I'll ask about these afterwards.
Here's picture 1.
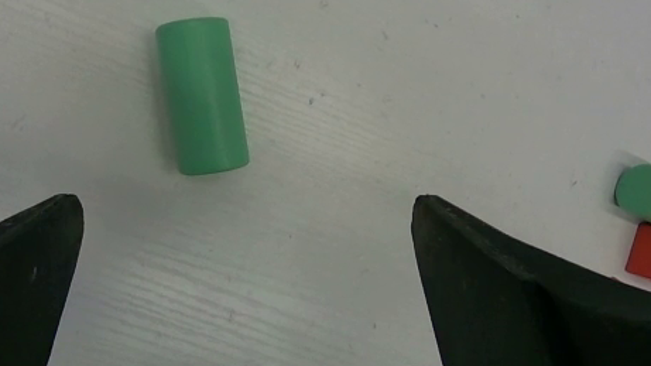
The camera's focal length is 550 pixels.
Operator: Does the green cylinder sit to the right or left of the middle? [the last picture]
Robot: left
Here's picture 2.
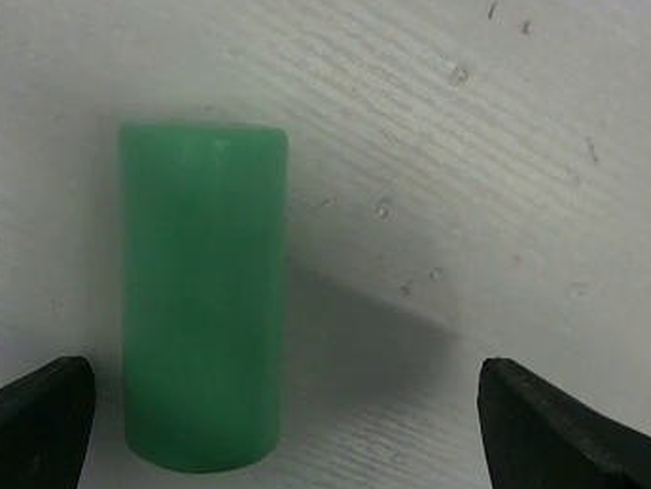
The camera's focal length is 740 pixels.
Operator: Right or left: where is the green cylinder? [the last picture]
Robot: left
